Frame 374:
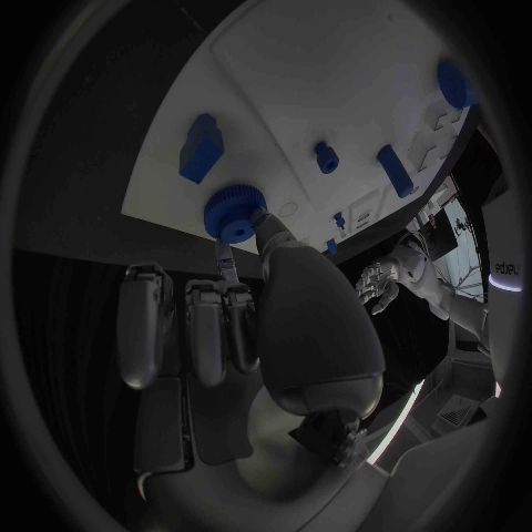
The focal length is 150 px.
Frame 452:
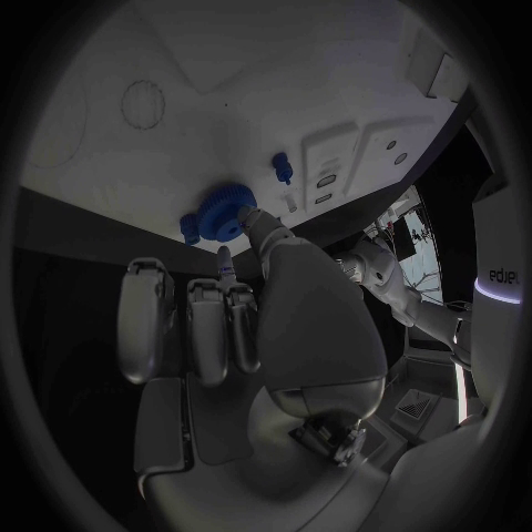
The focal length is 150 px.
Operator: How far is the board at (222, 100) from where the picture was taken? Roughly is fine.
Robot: 2in.
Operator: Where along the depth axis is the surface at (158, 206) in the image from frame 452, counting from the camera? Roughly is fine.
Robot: 4in.
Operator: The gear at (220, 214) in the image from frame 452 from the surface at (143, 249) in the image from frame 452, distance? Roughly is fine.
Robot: 5in or so.
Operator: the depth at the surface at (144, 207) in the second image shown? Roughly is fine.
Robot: Around 4in.
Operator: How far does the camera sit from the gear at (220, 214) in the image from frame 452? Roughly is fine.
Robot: Approximately 5in.
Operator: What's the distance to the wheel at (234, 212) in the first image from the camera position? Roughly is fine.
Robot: 4in.
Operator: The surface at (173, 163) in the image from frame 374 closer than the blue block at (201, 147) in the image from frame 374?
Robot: no
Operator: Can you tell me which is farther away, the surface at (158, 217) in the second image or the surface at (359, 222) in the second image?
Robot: That would be the surface at (359, 222) in the second image.
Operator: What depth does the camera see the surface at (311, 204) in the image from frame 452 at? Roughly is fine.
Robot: Looks like 8in.
